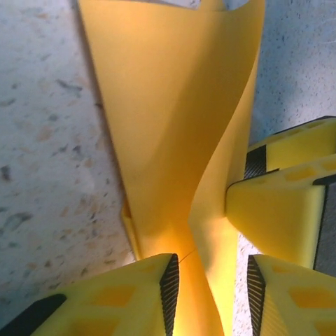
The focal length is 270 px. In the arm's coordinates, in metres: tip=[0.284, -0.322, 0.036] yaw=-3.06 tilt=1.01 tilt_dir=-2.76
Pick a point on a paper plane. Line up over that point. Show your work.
Paper plane: at (167, 105)
Going straight down, the gripper lands at: (161, 247)
Offset right in the image ~ 0.005 m
Offset up in the image ~ 0.055 m
Image right, in the arm's axes = (cos(yaw), sin(yaw)) = (cos(-3.06), sin(-3.06)) = (-0.997, -0.082)
Image up, in the arm's axes = (-sin(yaw), cos(yaw)) = (0.082, -0.997)
Move = offset right * image right + offset up * image up = 0.005 * (-0.997, -0.082) + 0.055 * (0.082, -0.997) = (0.000, -0.055) m
New position = tip + move = (0.284, -0.322) + (0.000, -0.055) = (0.284, -0.377) m
Length of the move = sqrt(0.000**2 + (-0.055)**2) = 0.055 m
Already lined up (within 0.02 m)? 0.055 >= 0.02, so no
